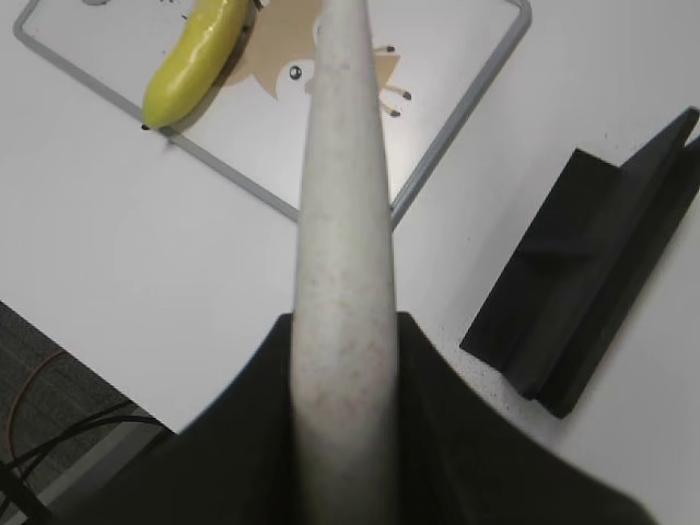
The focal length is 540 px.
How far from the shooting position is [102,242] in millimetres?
425

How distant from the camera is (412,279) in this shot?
37.5cm

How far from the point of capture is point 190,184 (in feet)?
1.362

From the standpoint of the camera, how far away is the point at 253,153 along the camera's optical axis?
0.404 m

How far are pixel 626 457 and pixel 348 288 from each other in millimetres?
322

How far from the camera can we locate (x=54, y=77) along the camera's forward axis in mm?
451

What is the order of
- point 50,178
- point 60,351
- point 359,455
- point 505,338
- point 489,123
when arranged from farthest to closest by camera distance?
1. point 60,351
2. point 50,178
3. point 489,123
4. point 505,338
5. point 359,455

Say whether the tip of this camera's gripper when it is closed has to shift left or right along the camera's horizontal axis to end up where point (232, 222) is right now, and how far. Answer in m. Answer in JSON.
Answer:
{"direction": "left", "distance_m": 0.089}

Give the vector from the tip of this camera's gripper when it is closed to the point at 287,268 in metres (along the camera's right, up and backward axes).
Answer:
(-0.046, 0.006, -0.271)

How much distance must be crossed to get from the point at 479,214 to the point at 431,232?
0.035m

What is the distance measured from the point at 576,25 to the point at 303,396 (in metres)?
0.375

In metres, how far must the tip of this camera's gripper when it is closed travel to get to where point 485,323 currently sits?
0.254

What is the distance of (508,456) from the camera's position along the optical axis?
0.222ft

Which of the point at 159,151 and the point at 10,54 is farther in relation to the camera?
the point at 10,54

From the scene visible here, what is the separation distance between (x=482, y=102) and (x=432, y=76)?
0.040 metres

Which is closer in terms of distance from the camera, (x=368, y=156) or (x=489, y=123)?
(x=368, y=156)

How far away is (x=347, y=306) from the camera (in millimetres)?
91

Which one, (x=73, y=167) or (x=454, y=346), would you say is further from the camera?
(x=73, y=167)

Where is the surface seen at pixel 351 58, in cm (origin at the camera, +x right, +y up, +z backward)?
(0.0, 3.8, -11.0)

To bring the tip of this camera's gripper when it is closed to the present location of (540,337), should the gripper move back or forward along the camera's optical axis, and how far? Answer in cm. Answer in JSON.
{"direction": "forward", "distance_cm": 16.7}

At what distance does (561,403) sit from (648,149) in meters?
0.161

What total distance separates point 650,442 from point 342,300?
325 millimetres

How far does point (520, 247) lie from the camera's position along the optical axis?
0.357 m

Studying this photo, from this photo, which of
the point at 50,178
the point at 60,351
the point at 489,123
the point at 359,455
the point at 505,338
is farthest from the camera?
the point at 60,351

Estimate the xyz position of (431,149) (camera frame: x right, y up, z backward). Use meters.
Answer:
(0.056, 0.065, -0.376)

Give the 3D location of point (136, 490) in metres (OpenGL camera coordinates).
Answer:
(-0.024, -0.028, -0.061)

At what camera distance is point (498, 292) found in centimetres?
35.8
